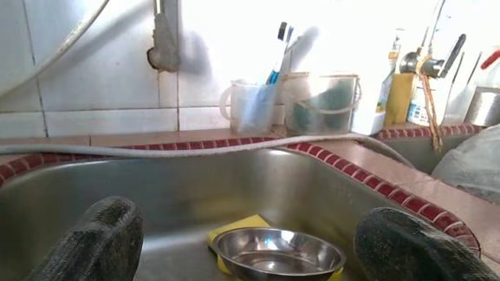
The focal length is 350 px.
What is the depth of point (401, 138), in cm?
62.0
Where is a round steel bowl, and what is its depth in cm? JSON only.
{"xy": [277, 259], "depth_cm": 42.5}
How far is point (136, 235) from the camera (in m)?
0.096
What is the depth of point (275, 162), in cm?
52.4
